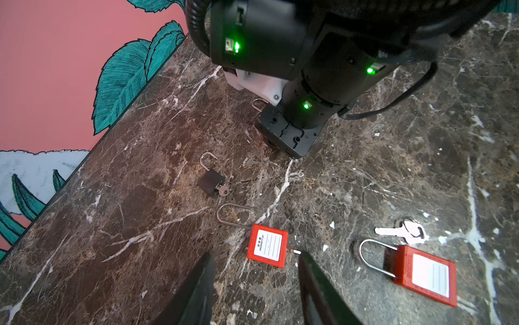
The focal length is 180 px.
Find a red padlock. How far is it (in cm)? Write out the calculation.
Location: (424, 272)
Endpoints: (404, 286), (417, 249)
Span in pixels = √((417 - 404)² + (286 - 249)²) = 39 px
True span ≈ 3.9 cm
Depth = focal length · true span / span in pixels = 180 · 3.9 / 39 = 18.0 cm
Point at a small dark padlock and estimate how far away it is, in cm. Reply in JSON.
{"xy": [211, 183], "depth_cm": 27.8}
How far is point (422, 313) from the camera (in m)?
0.19
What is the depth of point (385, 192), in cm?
24.2
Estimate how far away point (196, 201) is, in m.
0.28
